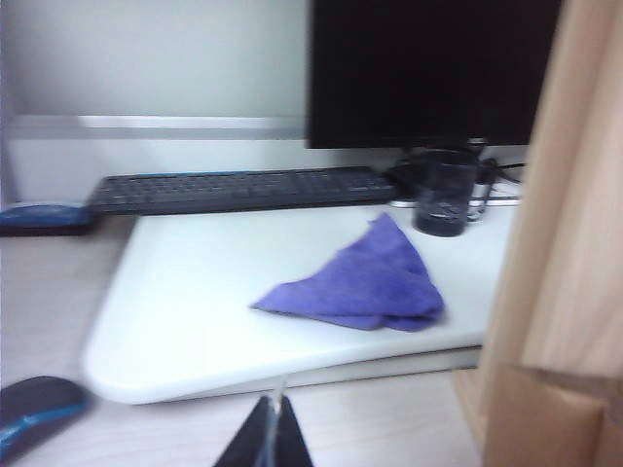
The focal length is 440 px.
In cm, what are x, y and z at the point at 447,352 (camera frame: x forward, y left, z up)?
(40.7, -11.7, -10.9)

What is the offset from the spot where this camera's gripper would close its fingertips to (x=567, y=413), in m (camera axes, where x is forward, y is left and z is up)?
(0.125, -0.132, -0.051)

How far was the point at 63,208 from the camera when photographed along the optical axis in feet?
2.19

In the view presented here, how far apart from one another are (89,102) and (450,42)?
0.55 m

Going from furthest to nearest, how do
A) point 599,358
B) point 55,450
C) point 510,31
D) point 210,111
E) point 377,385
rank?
point 210,111
point 510,31
point 377,385
point 55,450
point 599,358

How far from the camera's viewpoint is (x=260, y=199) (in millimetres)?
622

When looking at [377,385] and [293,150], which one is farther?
[293,150]

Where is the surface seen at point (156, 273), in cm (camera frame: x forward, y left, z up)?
(46.3, 17.1, -4.1)

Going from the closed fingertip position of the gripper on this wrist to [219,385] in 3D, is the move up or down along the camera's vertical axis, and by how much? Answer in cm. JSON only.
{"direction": "down", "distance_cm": 7.9}

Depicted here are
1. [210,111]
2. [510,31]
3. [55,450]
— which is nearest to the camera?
[55,450]

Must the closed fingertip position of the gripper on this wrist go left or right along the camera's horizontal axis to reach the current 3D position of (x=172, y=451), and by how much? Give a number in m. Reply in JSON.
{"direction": "left", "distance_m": 0.100}

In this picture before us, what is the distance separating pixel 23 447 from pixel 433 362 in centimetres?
33.5

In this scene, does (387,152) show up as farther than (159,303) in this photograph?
Yes

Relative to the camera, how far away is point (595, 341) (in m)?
0.26

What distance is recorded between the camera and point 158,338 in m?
0.37

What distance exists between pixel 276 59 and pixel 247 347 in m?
0.50

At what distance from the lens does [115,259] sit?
0.59 m

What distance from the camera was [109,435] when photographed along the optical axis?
34.3 cm

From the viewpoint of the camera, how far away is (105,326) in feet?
1.25

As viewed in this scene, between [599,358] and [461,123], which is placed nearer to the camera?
[599,358]

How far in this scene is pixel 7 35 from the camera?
62.5 cm

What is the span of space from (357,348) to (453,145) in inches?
17.26

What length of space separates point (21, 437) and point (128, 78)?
1.747ft

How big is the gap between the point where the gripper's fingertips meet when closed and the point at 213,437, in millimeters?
287

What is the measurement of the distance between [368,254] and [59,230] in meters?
0.47

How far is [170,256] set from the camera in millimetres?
497

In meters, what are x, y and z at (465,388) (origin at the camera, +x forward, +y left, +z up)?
(0.391, -0.128, -0.136)
